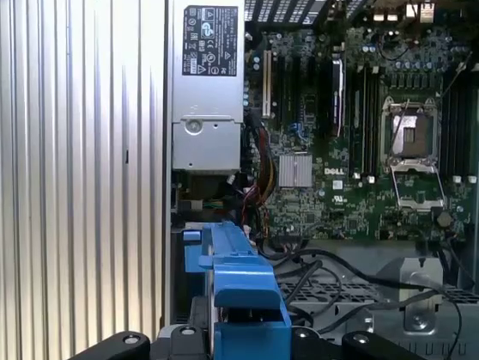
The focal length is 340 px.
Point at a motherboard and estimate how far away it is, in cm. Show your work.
Pixel: (354, 179)
Opposite edges: (360, 27), (360, 239)
Apparent size = 239 - 27 = 212 px
Physical size ≈ 28.2 cm
Depth = focal length · physical size / apparent size = 340 · 28.2 / 212 = 45.2 cm
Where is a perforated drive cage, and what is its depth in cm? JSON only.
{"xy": [266, 9], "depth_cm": 41.0}
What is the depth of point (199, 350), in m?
0.102
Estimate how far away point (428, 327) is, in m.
0.386
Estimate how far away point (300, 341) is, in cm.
10.8
